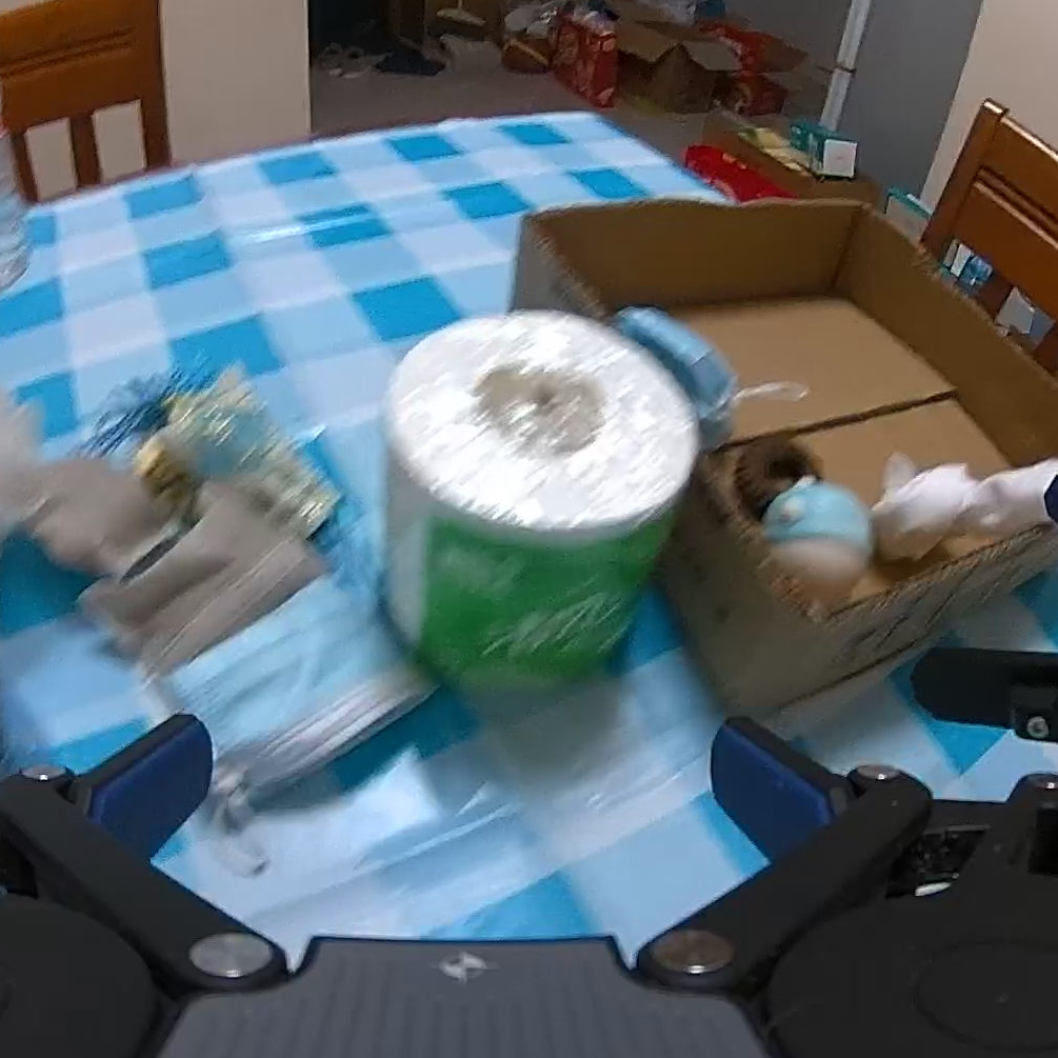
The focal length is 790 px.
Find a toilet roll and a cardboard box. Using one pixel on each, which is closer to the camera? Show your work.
Toilet roll: pixel (543, 445), depth ≈ 23.3 cm
Cardboard box: pixel (813, 294), depth ≈ 47.7 cm
Depths: 23.3 < 47.7
Closer to the camera: toilet roll
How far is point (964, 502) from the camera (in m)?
0.291
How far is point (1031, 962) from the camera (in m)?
0.045
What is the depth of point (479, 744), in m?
0.277
